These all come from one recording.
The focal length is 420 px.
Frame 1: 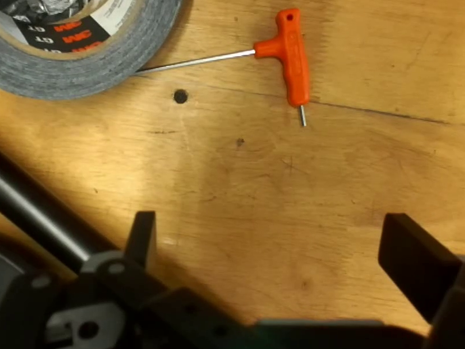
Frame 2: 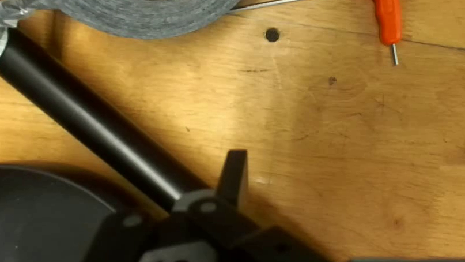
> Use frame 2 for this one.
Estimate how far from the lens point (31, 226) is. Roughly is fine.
30 cm
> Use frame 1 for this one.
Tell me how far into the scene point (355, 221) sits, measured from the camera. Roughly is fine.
29 cm
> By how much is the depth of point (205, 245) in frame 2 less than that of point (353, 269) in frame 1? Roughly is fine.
18 cm
